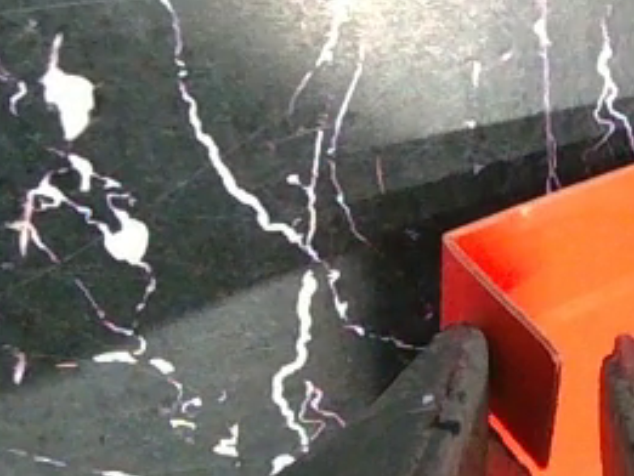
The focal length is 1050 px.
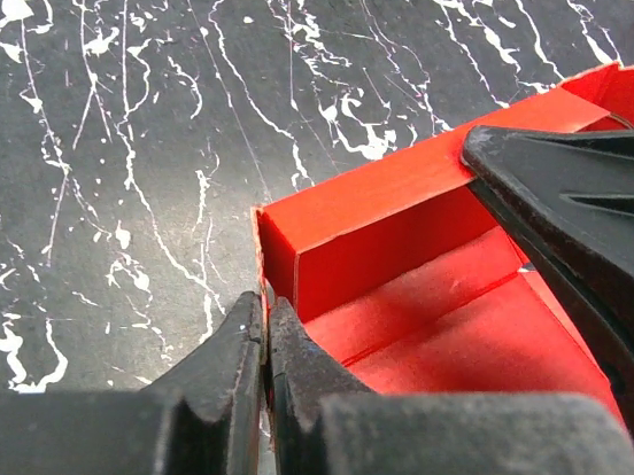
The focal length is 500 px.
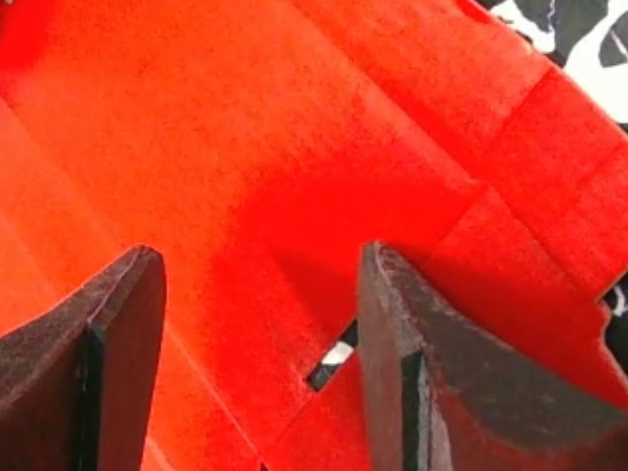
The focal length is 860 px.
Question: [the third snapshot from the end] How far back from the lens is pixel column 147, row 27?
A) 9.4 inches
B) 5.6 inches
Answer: B

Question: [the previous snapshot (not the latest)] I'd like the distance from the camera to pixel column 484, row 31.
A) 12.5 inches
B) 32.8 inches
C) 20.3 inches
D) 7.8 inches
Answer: A

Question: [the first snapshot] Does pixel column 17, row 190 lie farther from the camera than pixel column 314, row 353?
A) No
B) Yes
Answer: A

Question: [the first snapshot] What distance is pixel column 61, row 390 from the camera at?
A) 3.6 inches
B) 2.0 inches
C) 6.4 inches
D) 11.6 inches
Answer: C

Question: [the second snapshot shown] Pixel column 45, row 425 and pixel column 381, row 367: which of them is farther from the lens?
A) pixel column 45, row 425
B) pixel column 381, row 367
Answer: B

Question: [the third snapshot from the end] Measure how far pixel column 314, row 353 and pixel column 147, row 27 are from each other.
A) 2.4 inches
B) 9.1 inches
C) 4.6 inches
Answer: A

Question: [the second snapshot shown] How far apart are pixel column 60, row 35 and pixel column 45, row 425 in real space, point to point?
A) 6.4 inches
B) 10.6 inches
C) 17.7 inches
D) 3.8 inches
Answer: B

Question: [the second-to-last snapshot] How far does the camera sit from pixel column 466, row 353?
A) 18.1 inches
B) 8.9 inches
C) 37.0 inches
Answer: B

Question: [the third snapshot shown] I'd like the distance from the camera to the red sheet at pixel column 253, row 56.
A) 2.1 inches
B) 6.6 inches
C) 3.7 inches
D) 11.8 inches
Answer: B

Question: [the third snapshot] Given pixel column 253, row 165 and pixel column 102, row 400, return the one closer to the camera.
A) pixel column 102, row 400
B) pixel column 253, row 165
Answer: A

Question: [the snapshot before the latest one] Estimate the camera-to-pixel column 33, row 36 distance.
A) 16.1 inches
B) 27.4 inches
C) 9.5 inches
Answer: C

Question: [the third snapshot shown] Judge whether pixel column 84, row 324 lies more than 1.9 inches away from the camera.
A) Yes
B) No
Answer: A

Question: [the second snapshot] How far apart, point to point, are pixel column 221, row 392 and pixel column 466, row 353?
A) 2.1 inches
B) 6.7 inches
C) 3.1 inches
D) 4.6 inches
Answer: B

